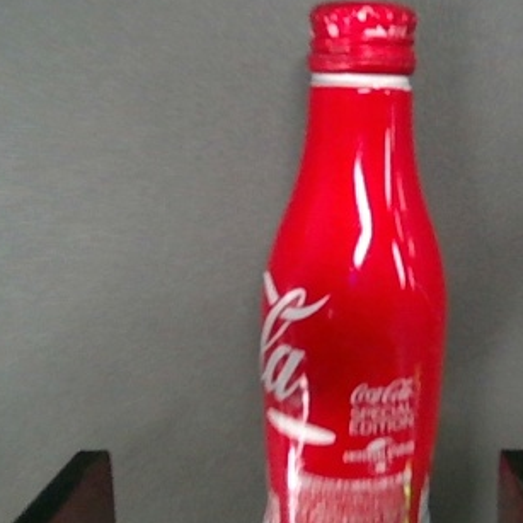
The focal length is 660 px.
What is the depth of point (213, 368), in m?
0.215
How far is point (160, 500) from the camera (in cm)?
22.4
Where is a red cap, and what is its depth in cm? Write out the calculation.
Position in the image: (363, 40)
Opposite edges: (311, 34), (413, 38)
Span in pixels = sqrt((413 - 311)^2 + (38 - 34)^2) = 102 px
Actual span ≈ 2.5 cm
Depth = focal length * actual span / span in pixels = 660 * 2.5 / 102 = 16.2 cm
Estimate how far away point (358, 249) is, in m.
0.158
